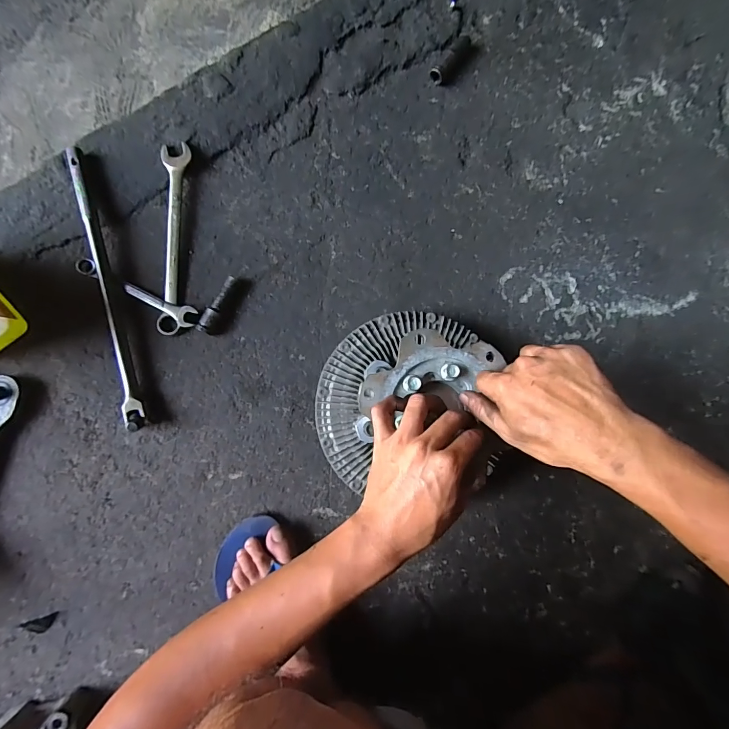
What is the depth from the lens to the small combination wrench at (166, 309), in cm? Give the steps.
Edges: (74, 266), (198, 323)
Actual size across the view ≈ 17.4 cm
Size in pixels = √((198 - 74)² + (323 - 266)²) = 136 px
Focal length ≈ 390 px
Depth = focal length · actual size / size in pixels = 390 · 17.4 / 136 = 49.9 cm
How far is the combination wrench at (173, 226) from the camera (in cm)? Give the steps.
Edges: (181, 142), (177, 333)
Actual size across the view ≈ 24.8 cm
Size in pixels = √((181 - 177)² + (333 - 142)²) = 191 px
Depth = focal length · actual size / size in pixels = 390 · 24.8 / 191 = 50.6 cm
